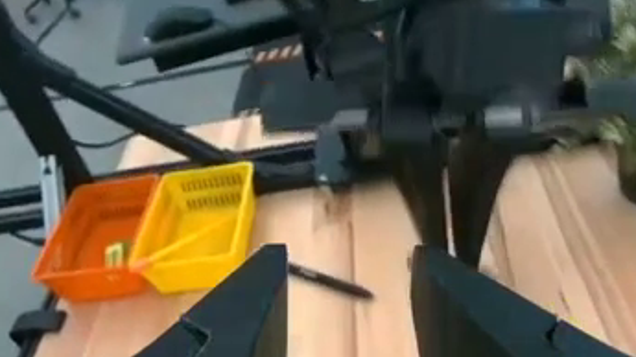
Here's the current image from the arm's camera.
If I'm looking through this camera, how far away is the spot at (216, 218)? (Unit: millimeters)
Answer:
~707 millimeters
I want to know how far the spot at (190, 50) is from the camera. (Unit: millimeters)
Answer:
~1002 millimeters
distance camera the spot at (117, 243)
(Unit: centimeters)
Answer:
~70.6 centimeters
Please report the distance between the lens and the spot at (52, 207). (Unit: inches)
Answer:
~27.5 inches
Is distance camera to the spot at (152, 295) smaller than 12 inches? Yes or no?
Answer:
No
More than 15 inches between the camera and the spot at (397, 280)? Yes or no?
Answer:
Yes
